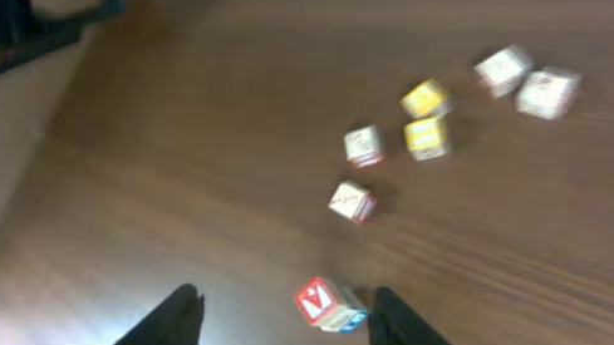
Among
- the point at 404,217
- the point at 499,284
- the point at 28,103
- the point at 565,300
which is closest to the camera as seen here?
the point at 565,300

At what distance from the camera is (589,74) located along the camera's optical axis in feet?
1.253

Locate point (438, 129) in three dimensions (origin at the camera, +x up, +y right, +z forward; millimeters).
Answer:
(42, 127, 401)

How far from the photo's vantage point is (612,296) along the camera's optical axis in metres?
0.326

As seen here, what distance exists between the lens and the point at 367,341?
0.394m

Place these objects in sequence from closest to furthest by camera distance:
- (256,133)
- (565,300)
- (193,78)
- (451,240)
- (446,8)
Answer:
(565,300)
(451,240)
(446,8)
(256,133)
(193,78)

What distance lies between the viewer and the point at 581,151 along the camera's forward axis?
1.199ft

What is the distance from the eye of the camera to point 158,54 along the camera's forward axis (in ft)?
2.317

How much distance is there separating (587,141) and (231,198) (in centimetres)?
38.0

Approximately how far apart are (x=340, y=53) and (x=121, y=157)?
39.8cm

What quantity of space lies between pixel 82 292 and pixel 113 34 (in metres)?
0.514

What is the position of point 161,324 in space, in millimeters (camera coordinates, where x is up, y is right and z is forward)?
(-27, -26, 72)

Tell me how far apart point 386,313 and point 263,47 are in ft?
1.818

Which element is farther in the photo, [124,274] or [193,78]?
[193,78]

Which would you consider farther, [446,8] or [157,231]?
[157,231]

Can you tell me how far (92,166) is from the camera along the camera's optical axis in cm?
68.8

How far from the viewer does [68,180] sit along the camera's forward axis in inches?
27.82

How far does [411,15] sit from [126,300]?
525 millimetres

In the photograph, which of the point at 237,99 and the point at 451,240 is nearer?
the point at 451,240

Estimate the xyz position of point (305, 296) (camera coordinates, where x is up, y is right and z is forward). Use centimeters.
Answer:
(-11.4, -0.2, 38.1)

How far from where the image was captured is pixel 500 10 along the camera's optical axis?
0.440 metres

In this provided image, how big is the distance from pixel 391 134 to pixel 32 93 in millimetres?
740

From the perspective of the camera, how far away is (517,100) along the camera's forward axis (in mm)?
403
